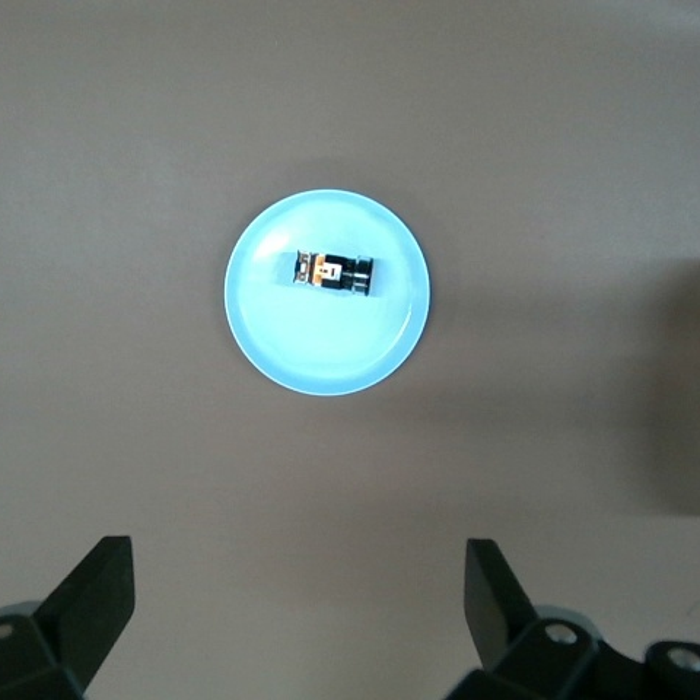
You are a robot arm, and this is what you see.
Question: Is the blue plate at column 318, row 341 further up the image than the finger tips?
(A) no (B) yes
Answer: (B)

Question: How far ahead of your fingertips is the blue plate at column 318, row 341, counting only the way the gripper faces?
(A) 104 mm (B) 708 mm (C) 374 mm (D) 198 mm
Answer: (C)

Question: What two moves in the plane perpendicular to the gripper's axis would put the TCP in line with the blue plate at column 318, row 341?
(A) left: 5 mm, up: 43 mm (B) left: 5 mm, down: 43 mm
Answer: (A)

